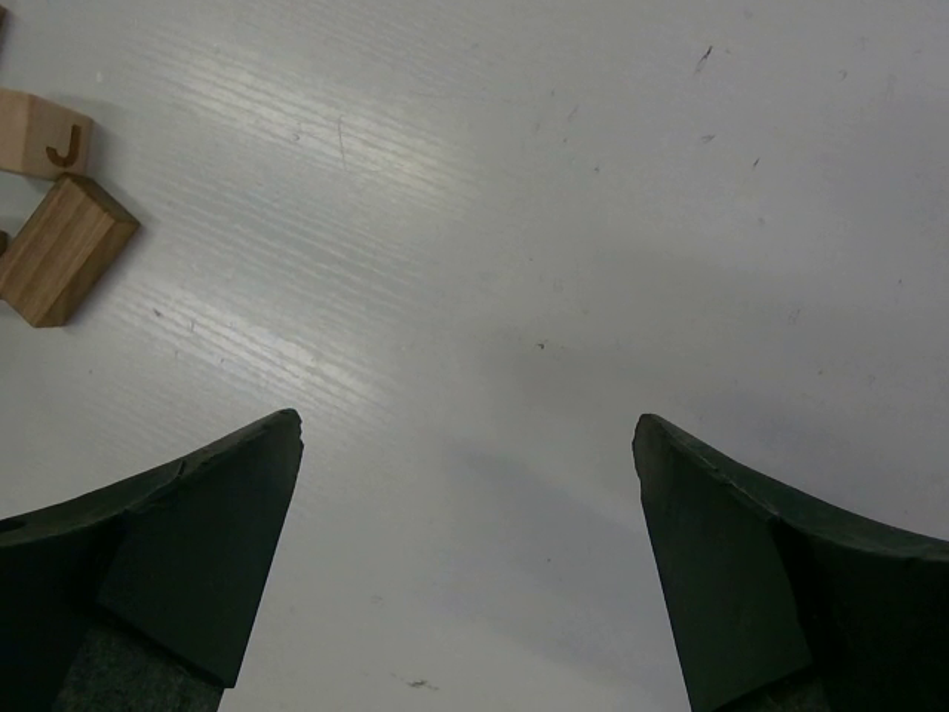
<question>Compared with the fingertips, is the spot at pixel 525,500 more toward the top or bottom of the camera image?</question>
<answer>Bottom</answer>
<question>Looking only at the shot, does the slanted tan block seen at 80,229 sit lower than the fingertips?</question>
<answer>No</answer>
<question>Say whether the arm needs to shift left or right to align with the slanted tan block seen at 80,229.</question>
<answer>Left</answer>
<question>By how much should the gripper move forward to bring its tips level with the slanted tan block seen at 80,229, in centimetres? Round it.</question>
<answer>10 cm</answer>
